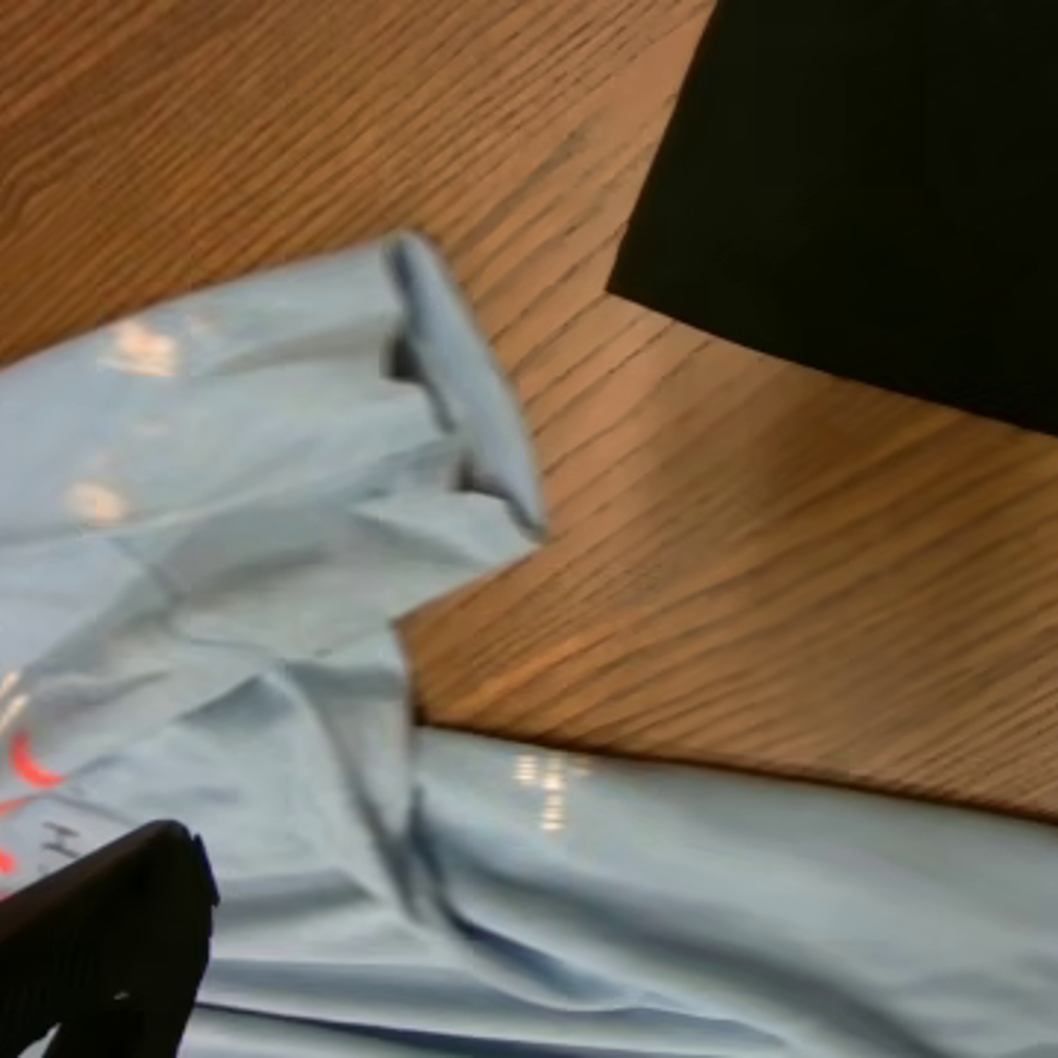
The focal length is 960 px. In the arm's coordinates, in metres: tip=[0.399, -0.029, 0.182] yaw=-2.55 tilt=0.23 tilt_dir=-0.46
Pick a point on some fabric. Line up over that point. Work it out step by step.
Fabric: at (63, 645)
Going straight down, the gripper lands at: (731, 497)
Offset right in the image ~ -0.224 m
Offset up in the image ~ -0.059 m
Image right, in the arm's axes = (cos(yaw), sin(yaw)) = (cos(-2.55), sin(-2.55)) = (-0.830, -0.558)
Image up, in the arm's axes = (-sin(yaw), cos(yaw)) = (0.558, -0.830)
Move = offset right * image right + offset up * image up = -0.224 * (-0.830, -0.558) + (-0.059) * (0.558, -0.830) = (0.153, 0.174) m
Goal = tip + move = (0.399, -0.029) + (0.153, 0.174) = (0.552, 0.145) m
Distance to move = sqrt(0.153**2 + 0.174**2) = 0.232 m
Already lined up (within 0.02 m)? 0.232 >= 0.02, so no
